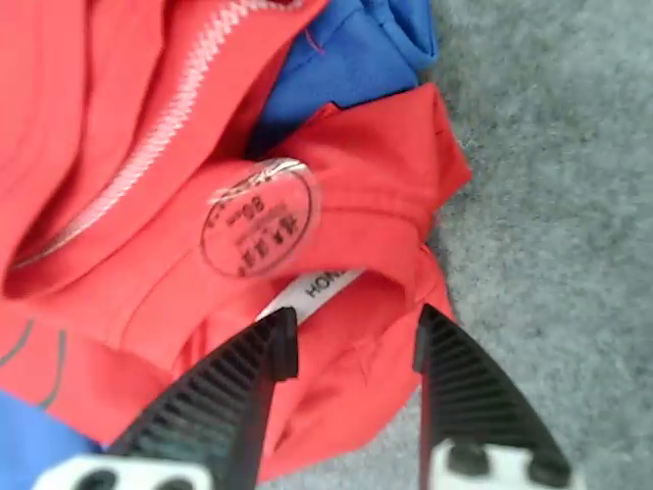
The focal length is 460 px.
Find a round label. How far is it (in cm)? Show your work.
Location: (261, 218)
Edge pixels: (237, 183), (286, 260)
Apparent span = √((286 − 237)² + (260 − 183)²) = 91 px
Physical span ≈ 2.9 cm
Depth = focal length × physical span / apparent span = 460 × 2.9 / 91 = 14.7 cm
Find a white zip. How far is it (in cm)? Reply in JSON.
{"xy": [92, 216], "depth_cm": 14.6}
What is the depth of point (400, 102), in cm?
14.0
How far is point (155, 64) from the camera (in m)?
0.129
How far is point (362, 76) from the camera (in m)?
0.141
